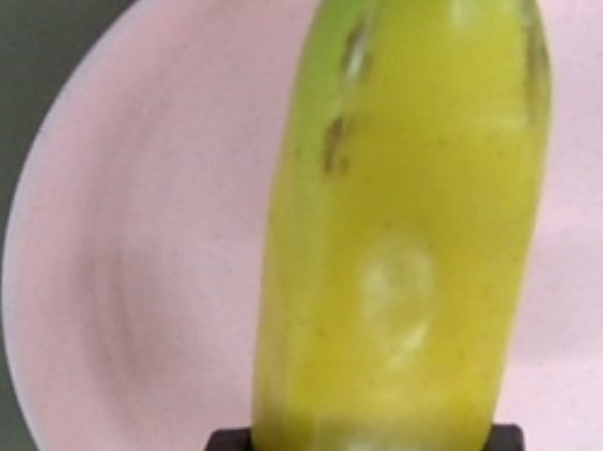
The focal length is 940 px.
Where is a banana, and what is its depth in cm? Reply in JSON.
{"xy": [416, 121], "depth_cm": 11.3}
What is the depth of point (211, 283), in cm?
20.7
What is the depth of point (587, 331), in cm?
21.4
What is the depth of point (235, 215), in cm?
20.1
